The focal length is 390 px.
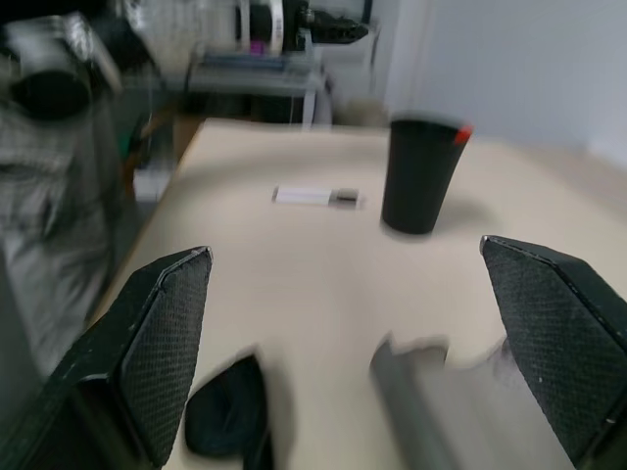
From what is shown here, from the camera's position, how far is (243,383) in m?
0.222

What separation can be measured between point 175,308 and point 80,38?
0.358 metres

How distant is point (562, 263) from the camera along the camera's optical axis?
2.92 inches

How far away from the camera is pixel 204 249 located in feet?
0.310

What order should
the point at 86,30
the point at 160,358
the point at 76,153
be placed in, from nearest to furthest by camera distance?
the point at 160,358 → the point at 86,30 → the point at 76,153

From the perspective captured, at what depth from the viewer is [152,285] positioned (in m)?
0.070

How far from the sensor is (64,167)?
2.586 ft

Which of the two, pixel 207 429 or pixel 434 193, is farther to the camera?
pixel 434 193

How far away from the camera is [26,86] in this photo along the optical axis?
31.3 centimetres

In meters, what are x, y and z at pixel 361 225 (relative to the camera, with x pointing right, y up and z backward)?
(0.058, 0.009, -0.433)

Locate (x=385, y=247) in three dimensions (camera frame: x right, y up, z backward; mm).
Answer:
(78, -13, -399)

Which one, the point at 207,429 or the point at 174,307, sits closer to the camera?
the point at 174,307

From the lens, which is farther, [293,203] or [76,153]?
[76,153]

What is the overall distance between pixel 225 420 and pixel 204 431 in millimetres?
12

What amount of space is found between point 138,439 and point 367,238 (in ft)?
1.189

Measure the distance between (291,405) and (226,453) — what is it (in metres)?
0.053

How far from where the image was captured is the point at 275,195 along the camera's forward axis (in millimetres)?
480

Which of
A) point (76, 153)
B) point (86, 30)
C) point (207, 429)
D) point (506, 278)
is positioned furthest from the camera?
point (76, 153)

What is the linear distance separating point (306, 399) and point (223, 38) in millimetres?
343

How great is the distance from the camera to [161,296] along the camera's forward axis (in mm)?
69

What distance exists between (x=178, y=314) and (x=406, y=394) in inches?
6.81

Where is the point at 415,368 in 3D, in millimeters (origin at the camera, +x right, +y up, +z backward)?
(70, -88, -252)

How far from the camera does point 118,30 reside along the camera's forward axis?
1.127 ft
